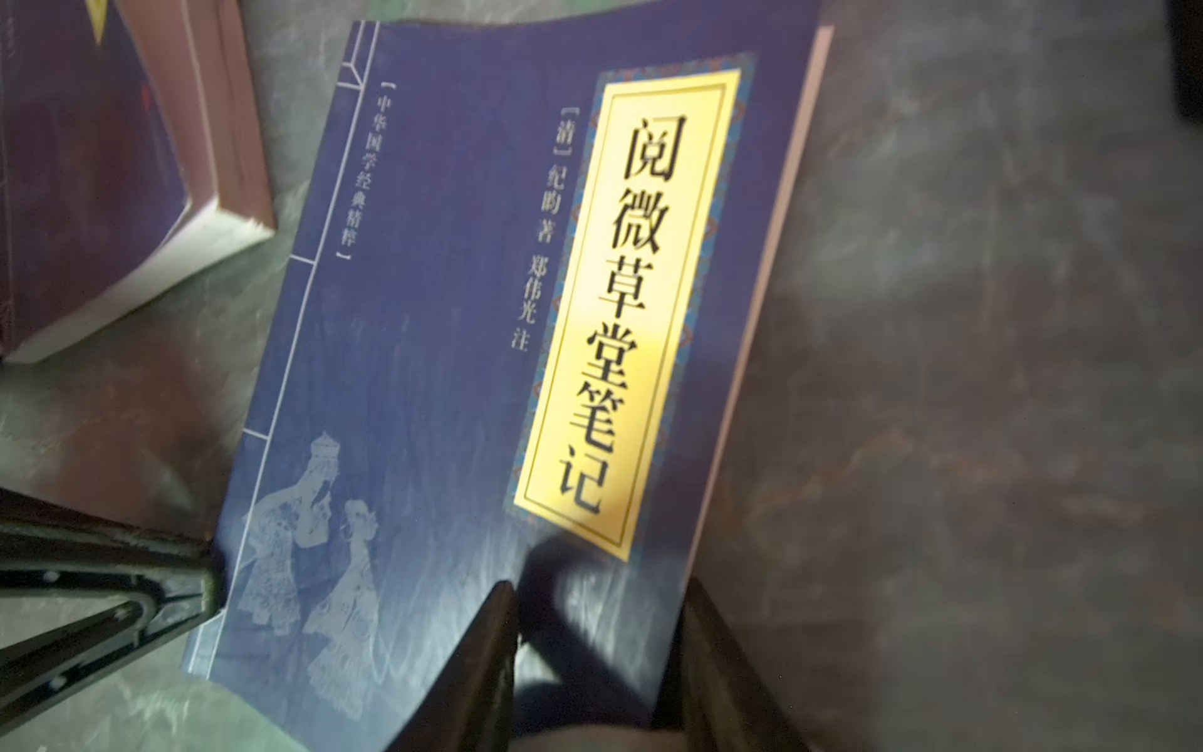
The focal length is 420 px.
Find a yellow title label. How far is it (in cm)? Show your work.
Position in the image: (661, 118)
Edge pixels: (563, 288), (685, 316)
Size in pixels = √((685 - 563)² + (316 - 288)²) = 125 px
True size ≈ 2.8 cm
Depth = focal length × true size / size in pixels = 420 × 2.8 / 125 = 9.4 cm
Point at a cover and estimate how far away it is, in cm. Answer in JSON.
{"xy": [94, 183], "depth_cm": 15.3}
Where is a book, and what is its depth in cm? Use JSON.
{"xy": [553, 183], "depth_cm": 9.8}
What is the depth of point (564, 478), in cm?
9.2
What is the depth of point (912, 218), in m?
0.093
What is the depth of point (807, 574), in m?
0.093
